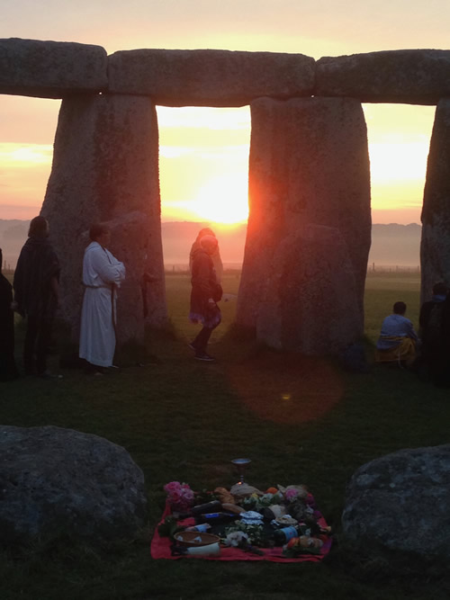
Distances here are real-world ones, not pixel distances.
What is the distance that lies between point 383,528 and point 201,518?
1.31m

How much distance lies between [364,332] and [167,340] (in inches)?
128

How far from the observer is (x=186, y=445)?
818 centimetres

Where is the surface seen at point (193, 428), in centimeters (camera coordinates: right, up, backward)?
(-29, -121, -892)

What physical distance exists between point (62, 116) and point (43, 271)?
16.9 feet

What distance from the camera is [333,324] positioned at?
41.0 ft

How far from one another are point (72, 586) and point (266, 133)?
11250 mm

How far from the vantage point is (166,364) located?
12602 millimetres

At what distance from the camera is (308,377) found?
38.6 ft

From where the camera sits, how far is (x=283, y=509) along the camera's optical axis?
6.12 m

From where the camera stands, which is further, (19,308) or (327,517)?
(19,308)

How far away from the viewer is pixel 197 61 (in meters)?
15.0

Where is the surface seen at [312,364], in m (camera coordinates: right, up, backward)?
(1.13, -0.83, -12.21)

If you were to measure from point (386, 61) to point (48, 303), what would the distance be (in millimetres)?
7051

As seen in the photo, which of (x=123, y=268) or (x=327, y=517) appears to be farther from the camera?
(x=123, y=268)

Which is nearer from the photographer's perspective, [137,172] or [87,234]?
[87,234]

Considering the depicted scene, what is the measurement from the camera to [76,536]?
5.43m

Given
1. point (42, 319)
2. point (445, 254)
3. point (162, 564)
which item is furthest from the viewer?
point (445, 254)

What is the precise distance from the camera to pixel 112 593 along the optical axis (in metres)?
4.84

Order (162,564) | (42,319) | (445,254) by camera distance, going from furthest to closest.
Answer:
(445,254)
(42,319)
(162,564)

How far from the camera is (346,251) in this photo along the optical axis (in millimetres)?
12695

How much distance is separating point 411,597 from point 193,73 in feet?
37.4

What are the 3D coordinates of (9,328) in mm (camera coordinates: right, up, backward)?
(-2529, -338, -11172)
